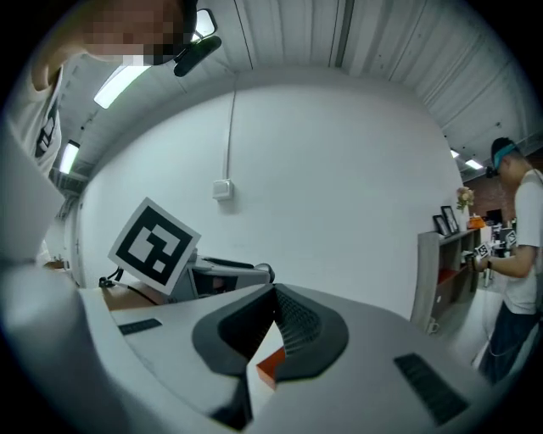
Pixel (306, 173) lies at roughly 0.57 meters from the camera.
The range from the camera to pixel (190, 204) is 0.60 meters.
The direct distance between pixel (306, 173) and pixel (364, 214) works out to 0.33 meters.
